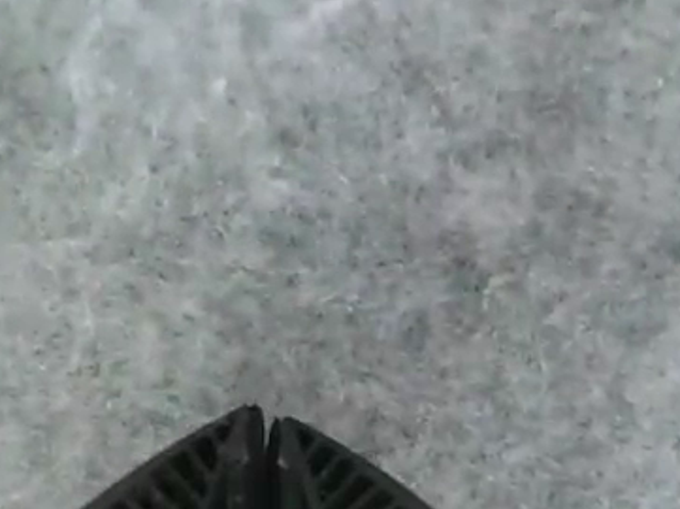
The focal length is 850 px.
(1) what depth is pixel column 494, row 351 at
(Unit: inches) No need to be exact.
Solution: 6
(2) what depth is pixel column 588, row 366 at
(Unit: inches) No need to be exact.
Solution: 6
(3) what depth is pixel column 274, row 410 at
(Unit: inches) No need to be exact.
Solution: 5
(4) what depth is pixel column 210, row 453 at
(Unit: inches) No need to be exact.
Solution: 5
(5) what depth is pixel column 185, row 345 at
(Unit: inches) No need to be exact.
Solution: 5
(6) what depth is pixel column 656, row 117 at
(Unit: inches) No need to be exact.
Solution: 6
